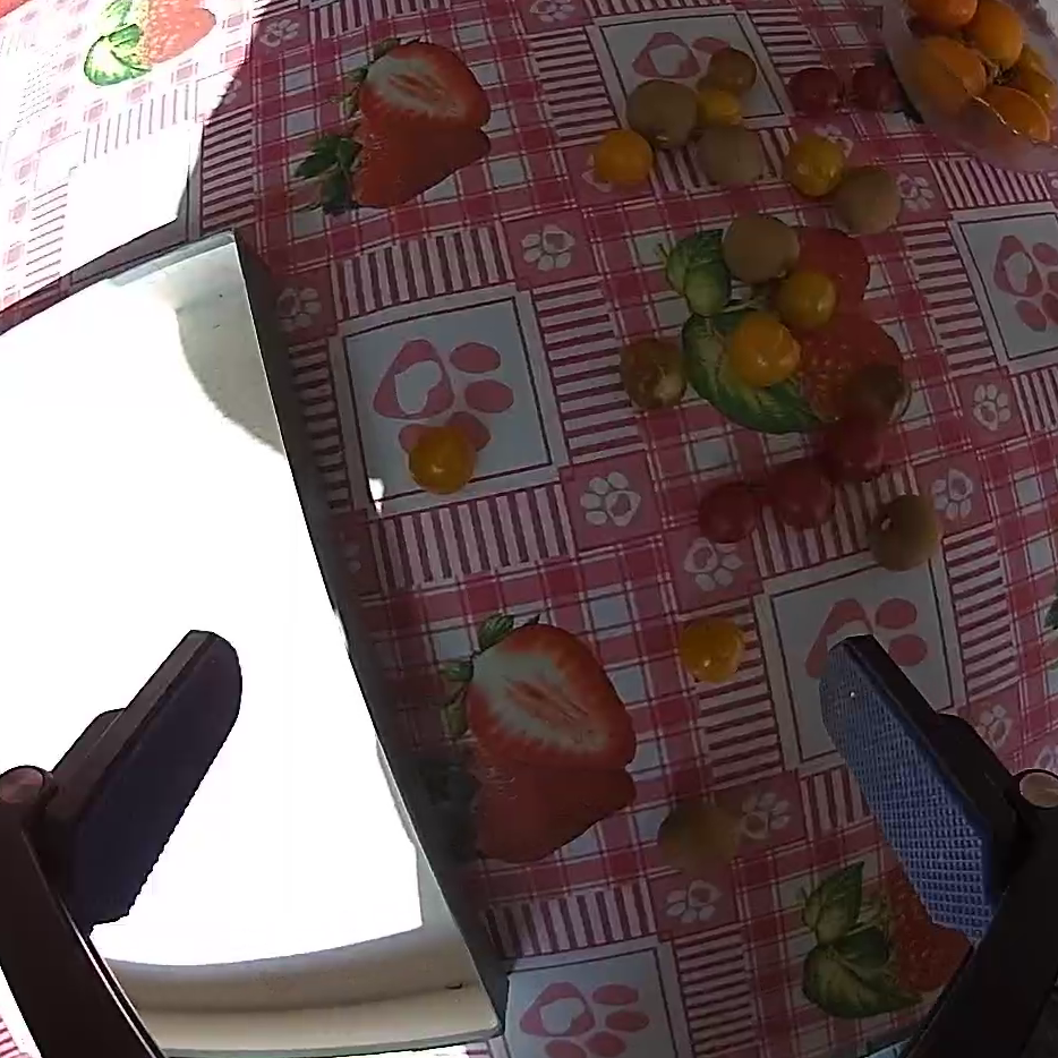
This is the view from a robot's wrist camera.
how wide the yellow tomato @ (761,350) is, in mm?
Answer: 24
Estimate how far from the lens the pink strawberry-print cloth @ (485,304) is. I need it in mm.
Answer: 247
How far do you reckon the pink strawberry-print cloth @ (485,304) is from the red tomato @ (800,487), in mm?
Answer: 125
